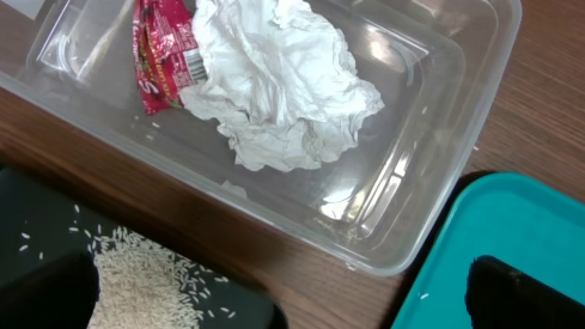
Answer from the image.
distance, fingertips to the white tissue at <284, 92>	0.20m
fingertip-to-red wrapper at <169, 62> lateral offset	left 0.09m
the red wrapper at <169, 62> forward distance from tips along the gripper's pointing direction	0.22m
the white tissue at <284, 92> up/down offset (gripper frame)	down 0.03m
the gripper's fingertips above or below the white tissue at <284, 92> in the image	below
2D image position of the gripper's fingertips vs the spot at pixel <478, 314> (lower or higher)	higher
